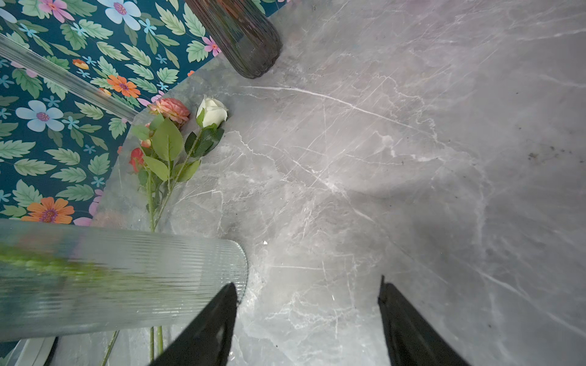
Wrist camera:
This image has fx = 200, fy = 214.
<question>i'm wondering: would 26 cm forward leave the fingertips short of the white rose? Answer yes or no.</question>
<answer>Yes</answer>
<question>Hey, can you tell whether the gripper is left or right of the vase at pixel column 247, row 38 in this picture?</question>
<answer>Right</answer>
<question>Moving forward 72 cm, would the gripper's fingertips stop short of the vase? Answer yes or no.</question>
<answer>No</answer>
<question>Should the vase go down or up in the frame in order to reach the white rose?</question>
<answer>Down</answer>
